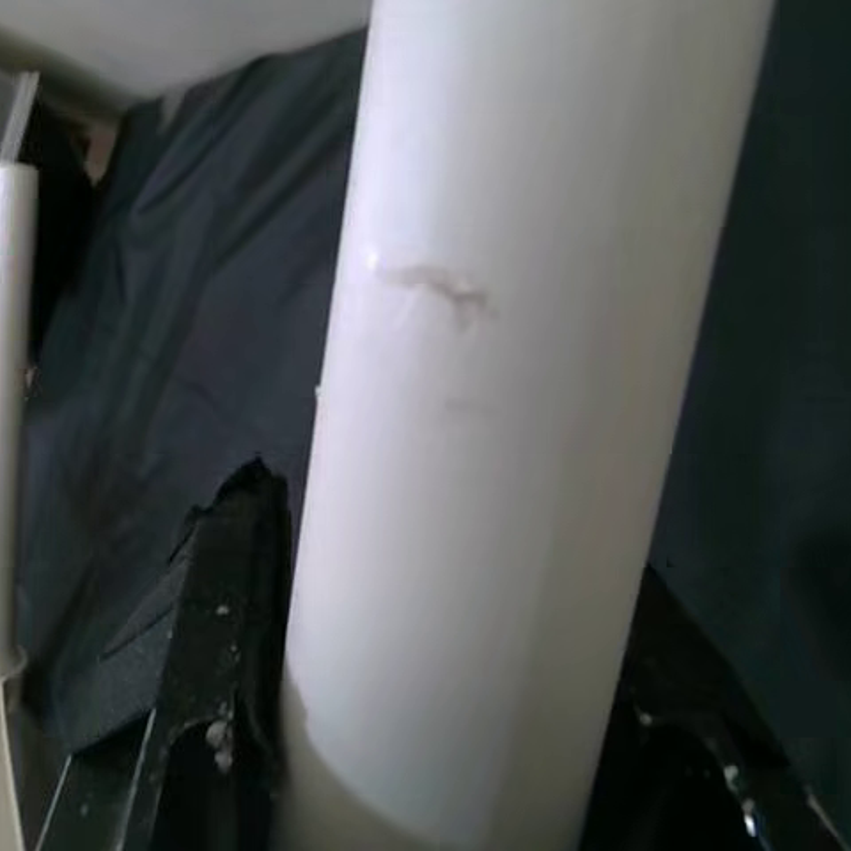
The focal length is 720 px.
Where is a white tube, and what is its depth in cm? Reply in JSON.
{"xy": [548, 146], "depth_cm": 5.3}
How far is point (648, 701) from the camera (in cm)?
6.1
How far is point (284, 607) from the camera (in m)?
0.071
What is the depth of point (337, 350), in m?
0.063
